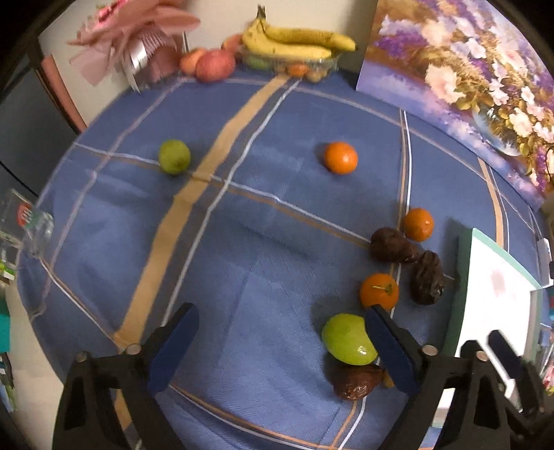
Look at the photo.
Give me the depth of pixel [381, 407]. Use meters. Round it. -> 0.14 m
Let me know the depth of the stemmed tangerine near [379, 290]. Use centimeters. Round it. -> 16 cm
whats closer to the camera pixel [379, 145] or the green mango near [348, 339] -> the green mango near [348, 339]
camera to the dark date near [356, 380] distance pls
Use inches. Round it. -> 5 in
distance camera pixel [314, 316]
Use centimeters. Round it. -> 17 cm
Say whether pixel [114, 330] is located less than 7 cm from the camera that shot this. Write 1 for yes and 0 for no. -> 0
